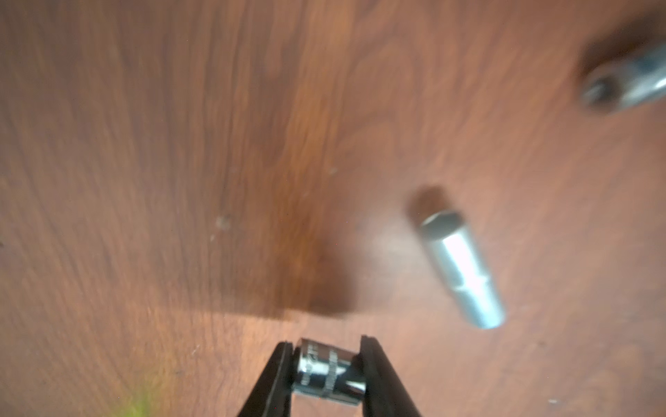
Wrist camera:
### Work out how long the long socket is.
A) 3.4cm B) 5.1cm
B

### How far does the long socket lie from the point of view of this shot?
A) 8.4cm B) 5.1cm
A

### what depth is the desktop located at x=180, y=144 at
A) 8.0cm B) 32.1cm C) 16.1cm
A

